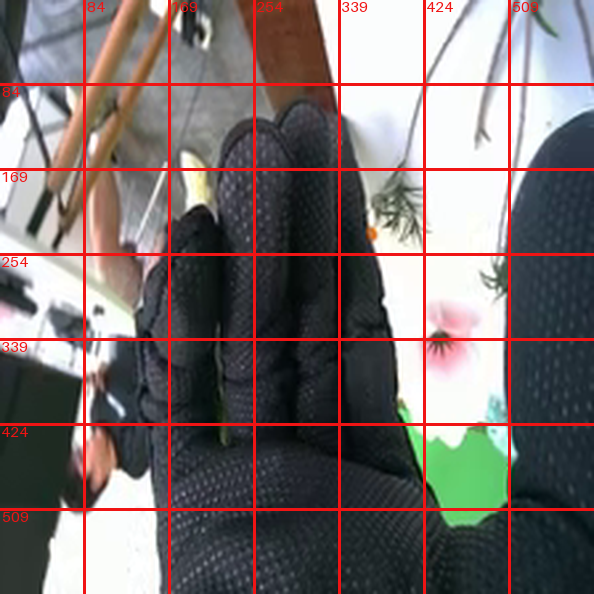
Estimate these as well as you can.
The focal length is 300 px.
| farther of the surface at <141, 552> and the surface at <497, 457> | the surface at <141, 552> |
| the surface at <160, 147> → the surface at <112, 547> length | 2.27 meters |
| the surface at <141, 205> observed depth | 2.11 meters |
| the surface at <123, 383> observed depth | 1.79 meters |
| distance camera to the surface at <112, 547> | 2.74 meters |
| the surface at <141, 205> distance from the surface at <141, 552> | 1.77 meters |
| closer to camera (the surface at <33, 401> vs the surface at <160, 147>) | the surface at <33, 401> |
